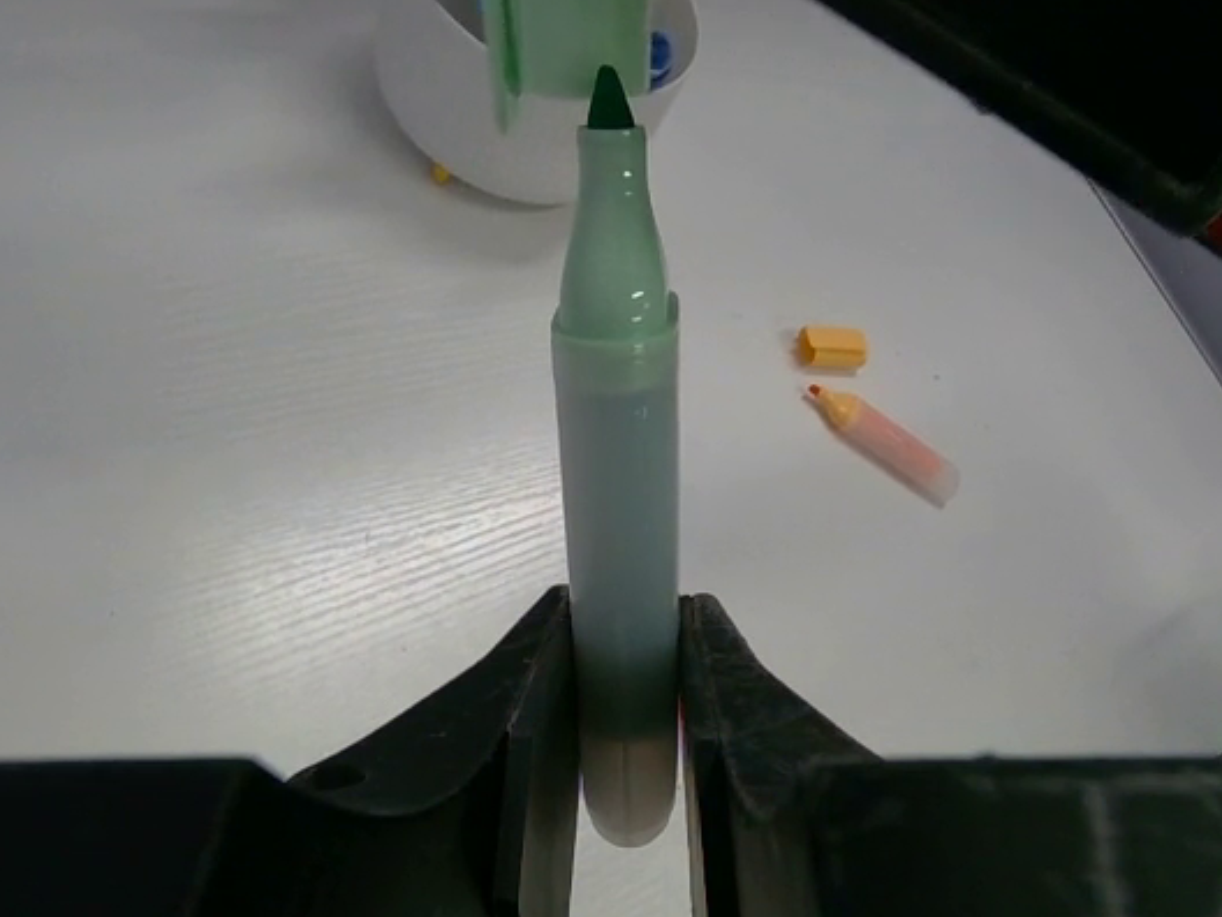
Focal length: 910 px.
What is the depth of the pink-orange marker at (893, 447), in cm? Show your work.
True span: about 10.6 cm
Opposite edges: (810, 385), (955, 493)
Apparent span = sqrt((955 - 810)^2 + (493 - 385)^2) = 181 px
Depth = focal length * true span / apparent span = 910 * 10.6 / 181 = 53.3 cm
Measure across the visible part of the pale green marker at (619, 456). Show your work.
True span: about 1.4 cm
Opposite edges: (561, 456), (676, 456)
Apparent span = 676 - 561 = 115 px
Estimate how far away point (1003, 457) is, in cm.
56.1
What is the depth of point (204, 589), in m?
0.33
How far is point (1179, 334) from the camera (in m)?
0.72
